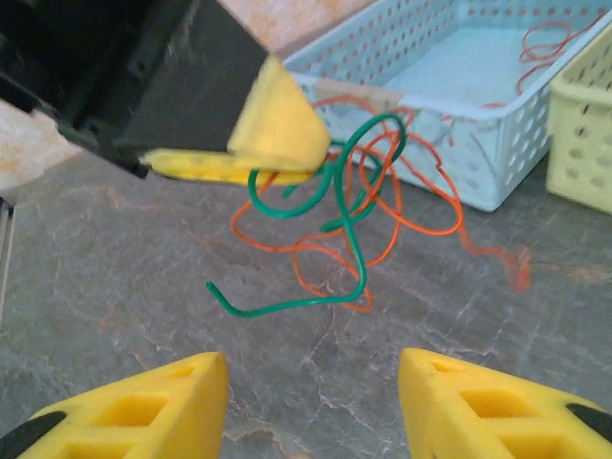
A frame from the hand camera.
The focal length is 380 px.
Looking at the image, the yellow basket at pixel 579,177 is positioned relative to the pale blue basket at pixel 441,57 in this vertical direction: down.
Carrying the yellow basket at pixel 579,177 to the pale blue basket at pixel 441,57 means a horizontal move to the left in the frame.
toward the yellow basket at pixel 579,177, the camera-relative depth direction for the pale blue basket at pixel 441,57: closer
